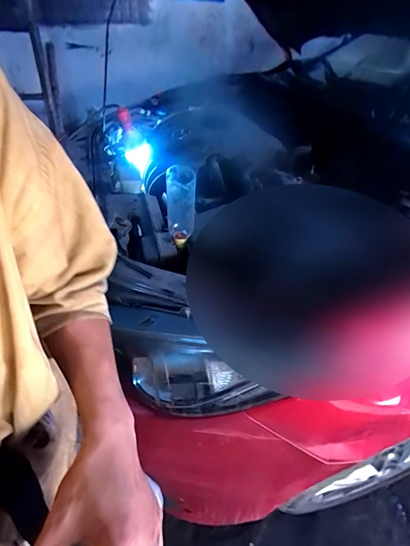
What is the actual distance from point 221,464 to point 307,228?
0.56 meters

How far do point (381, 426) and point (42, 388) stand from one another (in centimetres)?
53.8

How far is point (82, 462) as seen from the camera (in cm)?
26.3

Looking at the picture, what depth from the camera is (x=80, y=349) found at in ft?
1.09

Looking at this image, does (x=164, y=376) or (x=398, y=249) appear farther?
(x=398, y=249)

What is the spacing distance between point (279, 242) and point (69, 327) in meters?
0.67

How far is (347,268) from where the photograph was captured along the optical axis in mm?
813

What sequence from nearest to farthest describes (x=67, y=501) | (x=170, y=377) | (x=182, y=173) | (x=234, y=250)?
(x=67, y=501) → (x=170, y=377) → (x=182, y=173) → (x=234, y=250)

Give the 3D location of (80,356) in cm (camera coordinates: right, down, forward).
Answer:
(-12.8, 8.6, 33.0)

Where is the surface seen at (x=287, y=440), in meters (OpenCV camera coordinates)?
(0.139, 0.283, 0.540)

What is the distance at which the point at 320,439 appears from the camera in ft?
1.76

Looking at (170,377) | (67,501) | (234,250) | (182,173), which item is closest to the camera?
(67,501)

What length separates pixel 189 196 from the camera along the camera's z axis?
694 millimetres

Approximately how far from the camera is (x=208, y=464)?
0.60 m

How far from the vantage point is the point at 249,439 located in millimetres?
553

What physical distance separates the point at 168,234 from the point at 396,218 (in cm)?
50.5

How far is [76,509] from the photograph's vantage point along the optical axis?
24.2 cm

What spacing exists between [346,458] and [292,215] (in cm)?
55.3

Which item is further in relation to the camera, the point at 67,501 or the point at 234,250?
the point at 234,250

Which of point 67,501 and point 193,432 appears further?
point 193,432

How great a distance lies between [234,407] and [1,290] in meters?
0.41

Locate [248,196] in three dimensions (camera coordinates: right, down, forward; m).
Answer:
(0.125, -0.223, 0.930)

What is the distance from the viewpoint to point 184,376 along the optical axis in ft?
1.76
